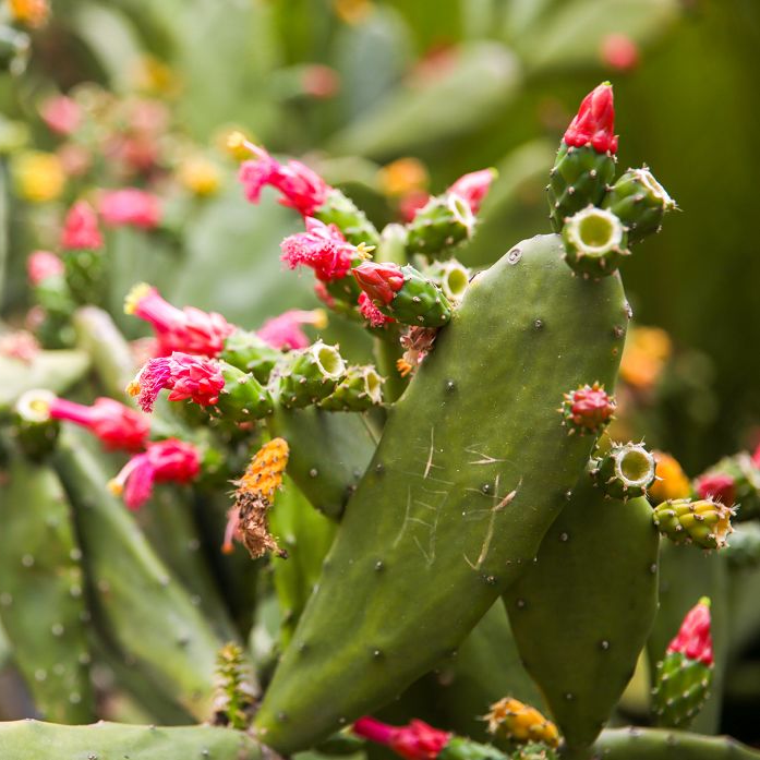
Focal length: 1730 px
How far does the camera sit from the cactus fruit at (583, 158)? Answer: about 556mm
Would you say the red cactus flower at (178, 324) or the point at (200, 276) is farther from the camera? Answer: the point at (200, 276)
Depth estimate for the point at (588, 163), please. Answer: about 556mm
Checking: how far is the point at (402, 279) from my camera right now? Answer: about 569mm
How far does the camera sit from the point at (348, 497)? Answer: about 611mm
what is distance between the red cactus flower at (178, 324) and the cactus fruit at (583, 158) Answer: about 163mm
